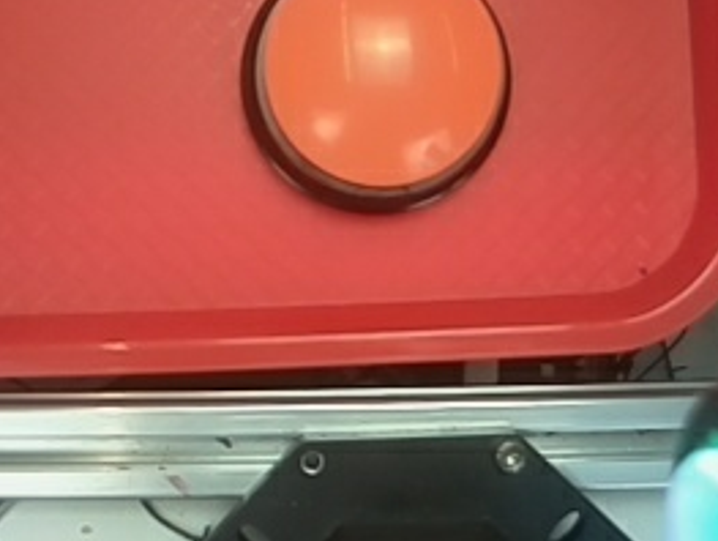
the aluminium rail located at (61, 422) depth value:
319mm
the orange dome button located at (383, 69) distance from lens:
295mm
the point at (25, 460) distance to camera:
320mm
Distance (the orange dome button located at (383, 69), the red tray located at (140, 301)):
117mm
